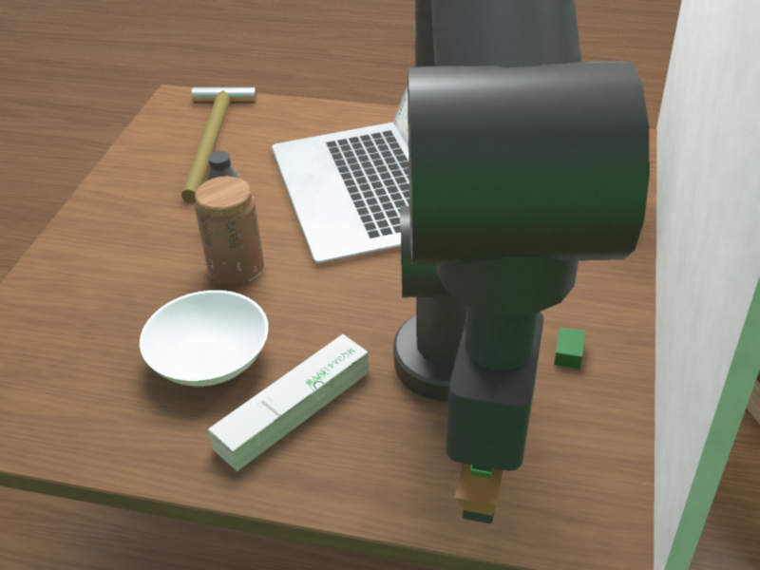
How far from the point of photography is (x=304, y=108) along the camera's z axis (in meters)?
1.580

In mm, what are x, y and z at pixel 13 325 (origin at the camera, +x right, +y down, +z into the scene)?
(-480, 53, 1193)

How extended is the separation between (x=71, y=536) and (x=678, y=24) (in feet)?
4.701

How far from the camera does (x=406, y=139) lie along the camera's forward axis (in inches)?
57.65

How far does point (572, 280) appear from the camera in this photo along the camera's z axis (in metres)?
0.492

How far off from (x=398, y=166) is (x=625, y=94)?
100.1 cm

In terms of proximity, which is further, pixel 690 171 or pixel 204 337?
pixel 204 337

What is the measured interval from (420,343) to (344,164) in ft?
1.473

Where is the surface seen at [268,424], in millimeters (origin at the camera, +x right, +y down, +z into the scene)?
(-124, 154, 1007)

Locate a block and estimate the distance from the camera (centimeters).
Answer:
[569, 348], 109.9 centimeters

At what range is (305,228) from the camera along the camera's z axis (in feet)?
4.291

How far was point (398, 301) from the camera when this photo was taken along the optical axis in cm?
120.3

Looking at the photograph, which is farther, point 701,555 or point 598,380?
point 701,555

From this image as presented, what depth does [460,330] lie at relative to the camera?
3.376ft

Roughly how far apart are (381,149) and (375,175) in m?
0.072

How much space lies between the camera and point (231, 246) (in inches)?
46.72

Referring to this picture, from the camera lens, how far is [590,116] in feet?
1.373

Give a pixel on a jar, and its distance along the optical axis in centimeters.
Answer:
(229, 230), 116.9 centimeters

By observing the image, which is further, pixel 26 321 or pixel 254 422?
pixel 26 321
